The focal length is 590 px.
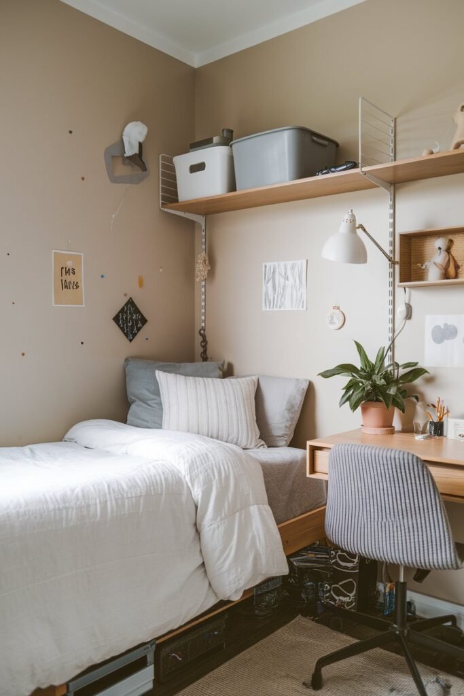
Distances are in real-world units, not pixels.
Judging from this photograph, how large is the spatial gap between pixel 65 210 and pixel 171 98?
40.1 inches

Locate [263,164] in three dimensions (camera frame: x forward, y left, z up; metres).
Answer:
(2.82, -0.15, 0.87)

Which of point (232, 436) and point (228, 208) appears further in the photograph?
point (228, 208)

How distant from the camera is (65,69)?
2.80 m

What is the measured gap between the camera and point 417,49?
8.62 feet

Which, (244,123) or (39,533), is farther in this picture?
(244,123)

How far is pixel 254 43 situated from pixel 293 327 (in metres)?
1.56

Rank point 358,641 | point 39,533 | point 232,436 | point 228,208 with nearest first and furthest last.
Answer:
1. point 39,533
2. point 358,641
3. point 232,436
4. point 228,208

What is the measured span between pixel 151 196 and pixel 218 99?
2.32 feet

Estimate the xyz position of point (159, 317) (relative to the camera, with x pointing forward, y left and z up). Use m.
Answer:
(3.30, 0.40, 0.17)

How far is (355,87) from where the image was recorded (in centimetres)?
283

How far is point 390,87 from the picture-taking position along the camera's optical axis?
8.89ft

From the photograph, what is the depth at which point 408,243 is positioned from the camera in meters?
2.65

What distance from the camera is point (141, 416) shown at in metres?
2.92

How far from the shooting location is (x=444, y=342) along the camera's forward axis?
2.56 metres

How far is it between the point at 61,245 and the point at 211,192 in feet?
2.68

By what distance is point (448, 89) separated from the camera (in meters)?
2.54

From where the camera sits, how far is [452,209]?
8.29 ft

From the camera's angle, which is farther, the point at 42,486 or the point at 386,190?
the point at 386,190

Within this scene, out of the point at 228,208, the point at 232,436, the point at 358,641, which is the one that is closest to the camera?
the point at 358,641

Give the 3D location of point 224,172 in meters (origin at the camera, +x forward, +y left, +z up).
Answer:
(3.04, 0.04, 0.90)

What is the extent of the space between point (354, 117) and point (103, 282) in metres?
1.46

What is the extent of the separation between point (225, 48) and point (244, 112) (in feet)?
1.30
